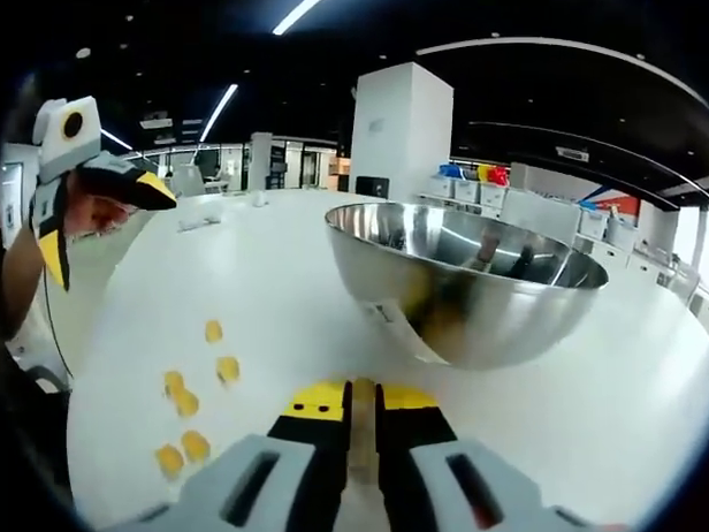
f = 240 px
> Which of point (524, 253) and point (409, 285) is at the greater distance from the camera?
point (524, 253)
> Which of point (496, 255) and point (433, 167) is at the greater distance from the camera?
point (433, 167)
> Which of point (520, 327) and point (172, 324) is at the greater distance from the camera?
point (172, 324)
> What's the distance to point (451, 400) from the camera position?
approximately 12.0 cm
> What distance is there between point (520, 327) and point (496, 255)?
approximately 13.0 cm
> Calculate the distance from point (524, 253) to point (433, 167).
approximately 320.0 cm
